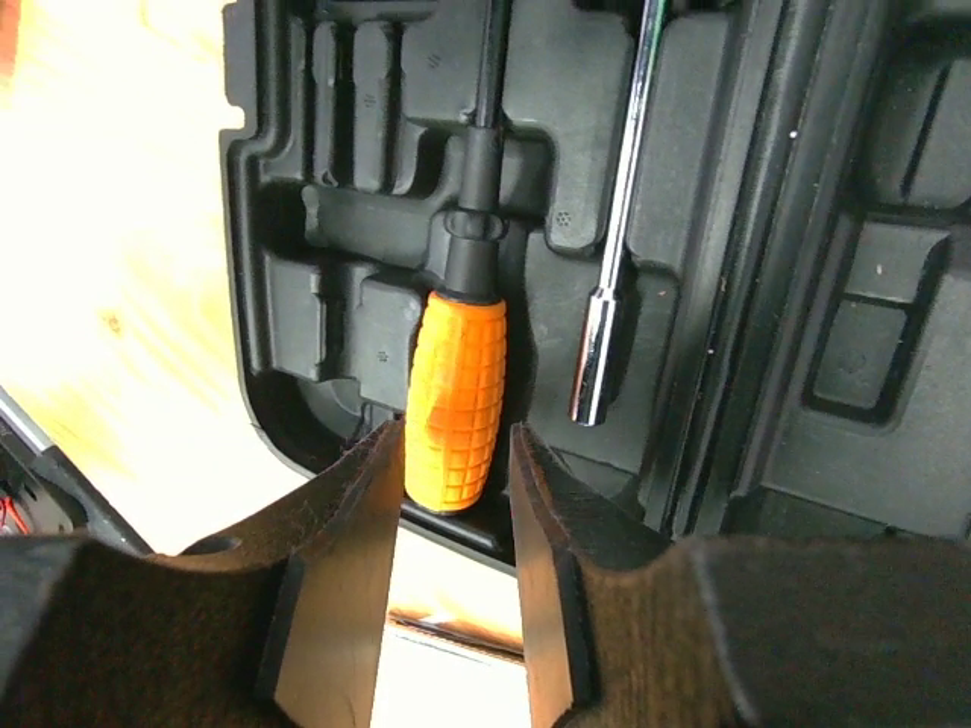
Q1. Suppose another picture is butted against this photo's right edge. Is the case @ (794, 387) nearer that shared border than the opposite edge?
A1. yes

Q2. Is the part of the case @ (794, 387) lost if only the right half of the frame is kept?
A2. no

